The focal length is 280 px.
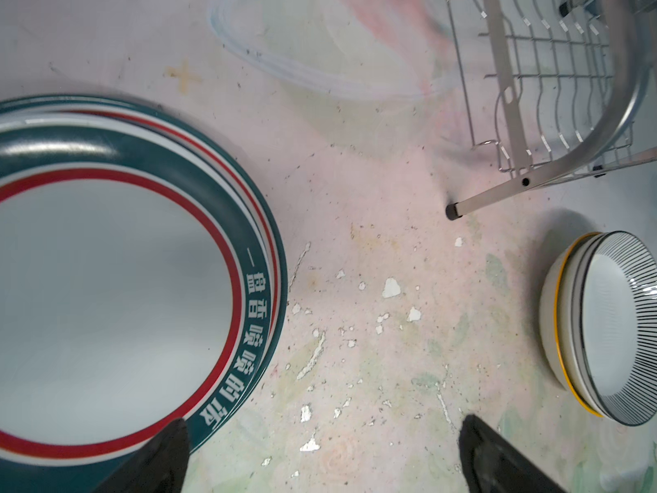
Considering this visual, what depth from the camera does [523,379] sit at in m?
0.314

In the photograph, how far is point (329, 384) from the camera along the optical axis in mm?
220

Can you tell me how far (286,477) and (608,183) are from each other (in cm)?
57.5

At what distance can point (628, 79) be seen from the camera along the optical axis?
16.4 cm

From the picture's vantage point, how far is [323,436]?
21.3 centimetres

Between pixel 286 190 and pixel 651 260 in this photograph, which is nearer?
pixel 286 190

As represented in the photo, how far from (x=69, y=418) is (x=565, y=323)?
0.407 metres

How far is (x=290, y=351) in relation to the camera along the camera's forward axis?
0.211m

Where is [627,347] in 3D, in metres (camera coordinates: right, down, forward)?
(0.382, 0.120, 0.351)

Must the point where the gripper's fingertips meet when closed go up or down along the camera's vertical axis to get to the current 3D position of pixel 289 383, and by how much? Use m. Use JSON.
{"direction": "down", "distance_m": 0.044}

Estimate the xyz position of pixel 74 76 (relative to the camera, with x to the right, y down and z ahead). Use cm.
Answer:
(-16.0, -10.0, 17.8)

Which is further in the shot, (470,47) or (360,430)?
(470,47)

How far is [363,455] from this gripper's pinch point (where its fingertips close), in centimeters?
17.5

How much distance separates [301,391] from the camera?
0.210 m

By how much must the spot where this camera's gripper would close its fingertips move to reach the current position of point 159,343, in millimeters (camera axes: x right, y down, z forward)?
(-102, -1, 73)

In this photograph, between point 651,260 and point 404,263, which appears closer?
point 404,263

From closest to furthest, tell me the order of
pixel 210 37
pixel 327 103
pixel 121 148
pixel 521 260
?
1. pixel 121 148
2. pixel 210 37
3. pixel 327 103
4. pixel 521 260

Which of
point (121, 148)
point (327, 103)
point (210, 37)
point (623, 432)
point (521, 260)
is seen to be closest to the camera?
point (121, 148)

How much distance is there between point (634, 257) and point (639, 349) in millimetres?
112

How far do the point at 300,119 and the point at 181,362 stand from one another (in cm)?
19.3

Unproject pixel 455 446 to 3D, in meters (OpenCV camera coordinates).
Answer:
(0.126, 0.186, 0.264)

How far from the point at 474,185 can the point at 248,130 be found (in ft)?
0.806

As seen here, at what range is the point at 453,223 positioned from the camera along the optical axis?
0.971ft

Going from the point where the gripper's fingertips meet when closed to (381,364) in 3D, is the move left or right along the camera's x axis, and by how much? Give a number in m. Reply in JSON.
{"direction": "right", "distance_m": 0.049}

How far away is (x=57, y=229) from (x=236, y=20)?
0.190 meters

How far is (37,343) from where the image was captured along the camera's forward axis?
0.469ft

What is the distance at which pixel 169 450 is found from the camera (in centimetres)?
7.4
